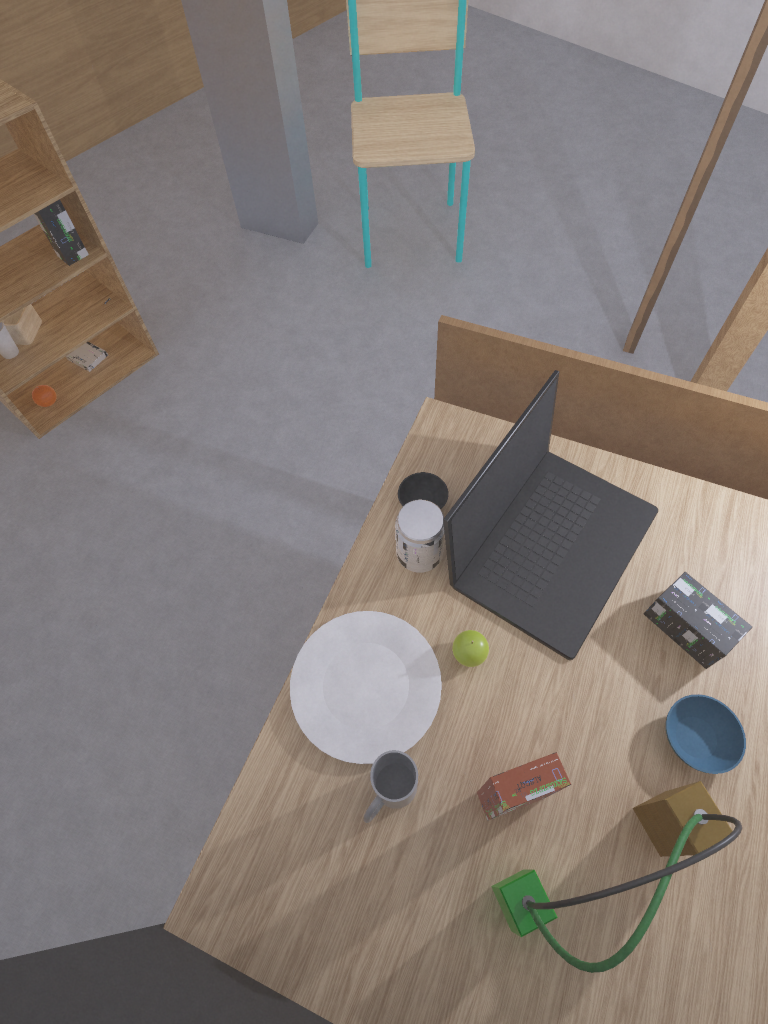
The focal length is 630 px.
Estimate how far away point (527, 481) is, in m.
1.209
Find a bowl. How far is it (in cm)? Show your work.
Location: (423, 489)
Opposite edges: (399, 487), (447, 491)
Size in the image = √((447 - 399)² + (491 - 487)²) = 48 px
Actual size ≈ 9.2 cm
Distance from the camera = focal length · actual size / size in the image = 630 · 9.2 / 48 = 120.8 cm
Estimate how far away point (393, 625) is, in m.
1.073
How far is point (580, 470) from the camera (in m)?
1.217
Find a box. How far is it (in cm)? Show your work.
Location: (697, 620)
Opposite edges: (677, 643), (717, 598)
Size in the image = √((717 - 677)² + (643 - 598)²) = 60 px
Actual size ≈ 9.7 cm
Distance from the camera = focal length · actual size / size in the image = 630 · 9.7 / 60 = 101.8 cm
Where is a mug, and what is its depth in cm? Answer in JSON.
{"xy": [392, 782], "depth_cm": 96.0}
